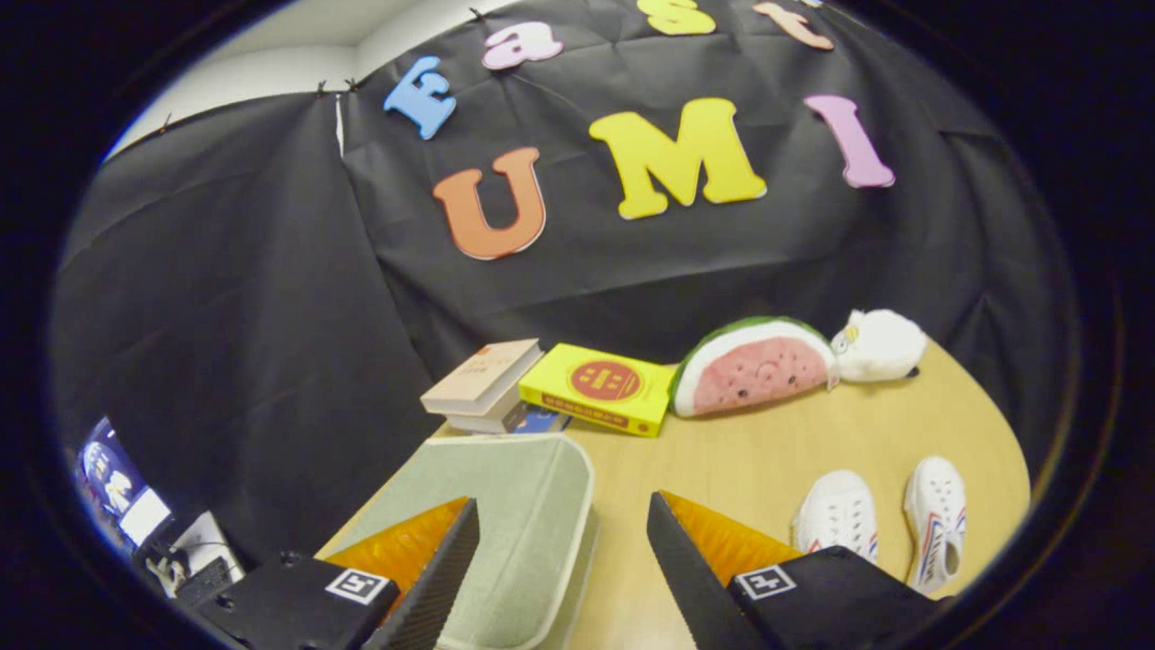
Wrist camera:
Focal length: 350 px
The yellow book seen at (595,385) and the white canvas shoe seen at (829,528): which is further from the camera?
yellow book

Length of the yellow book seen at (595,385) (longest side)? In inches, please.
10.1

